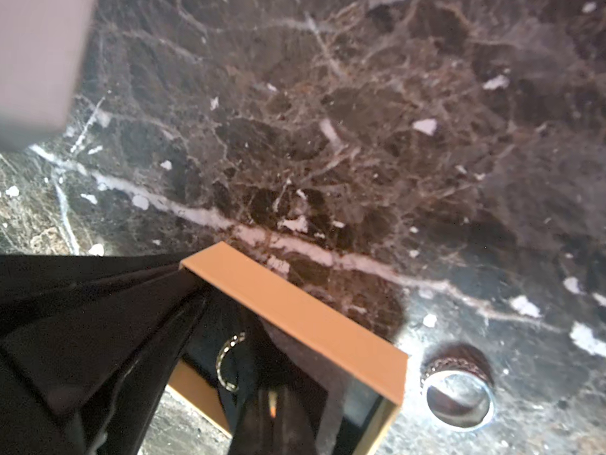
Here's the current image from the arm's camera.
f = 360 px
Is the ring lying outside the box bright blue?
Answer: No, the ring outside the box is silver.
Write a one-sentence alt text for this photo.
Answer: A black gripper reaches over an open tan-edged box with a ring-like piece inside, while a silver ring sits nearby on a dark, veined marble surface.
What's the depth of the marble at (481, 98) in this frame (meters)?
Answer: Approximately 0.107 m
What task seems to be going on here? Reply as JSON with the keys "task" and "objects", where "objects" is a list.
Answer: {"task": "handling rings at a small open box, perhaps putting them in or taking them out", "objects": ["silver ring", "ring-like piece inside the box", "open box with tan edges"]}
